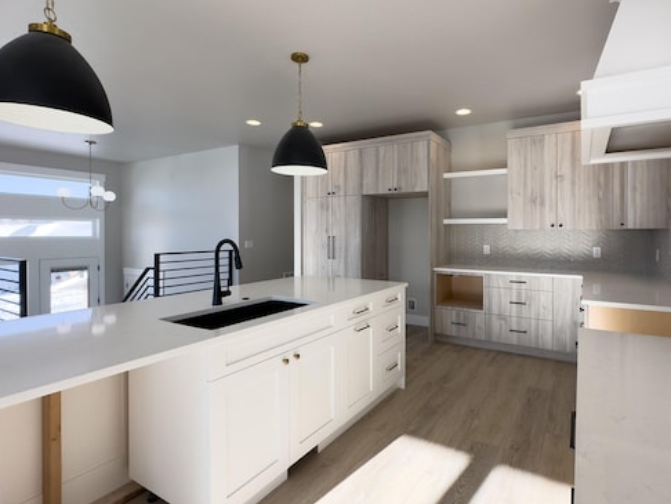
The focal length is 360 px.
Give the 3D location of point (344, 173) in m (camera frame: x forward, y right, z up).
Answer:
(4.75, 0.15, 1.01)

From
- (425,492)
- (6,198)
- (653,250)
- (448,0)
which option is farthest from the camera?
(6,198)

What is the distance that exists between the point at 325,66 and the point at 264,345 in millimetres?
2415

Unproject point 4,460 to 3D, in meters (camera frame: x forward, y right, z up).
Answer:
(1.57, -1.27, -0.82)

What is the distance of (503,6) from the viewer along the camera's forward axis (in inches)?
85.5

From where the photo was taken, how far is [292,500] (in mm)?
1763

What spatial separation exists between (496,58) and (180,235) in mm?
5965

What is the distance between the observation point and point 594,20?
222 cm

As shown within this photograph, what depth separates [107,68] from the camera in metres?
3.36

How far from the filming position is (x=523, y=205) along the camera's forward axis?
3728 mm

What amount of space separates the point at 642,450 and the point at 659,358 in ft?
2.21

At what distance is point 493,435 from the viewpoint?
2188 millimetres

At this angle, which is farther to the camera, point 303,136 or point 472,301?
point 472,301

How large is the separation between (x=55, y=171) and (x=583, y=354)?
8.49 meters

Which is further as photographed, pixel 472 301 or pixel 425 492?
pixel 472 301

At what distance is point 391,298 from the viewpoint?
277 cm

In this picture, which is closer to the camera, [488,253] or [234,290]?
[234,290]

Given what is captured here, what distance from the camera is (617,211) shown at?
322 cm

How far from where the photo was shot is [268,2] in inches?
90.6

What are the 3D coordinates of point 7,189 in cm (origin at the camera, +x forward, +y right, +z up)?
(660, -524, 99)

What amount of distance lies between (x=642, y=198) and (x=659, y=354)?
9.32 feet

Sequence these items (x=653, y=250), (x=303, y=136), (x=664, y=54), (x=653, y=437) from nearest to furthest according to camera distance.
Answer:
(x=653, y=437) → (x=664, y=54) → (x=303, y=136) → (x=653, y=250)

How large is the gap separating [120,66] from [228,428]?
3.18 m
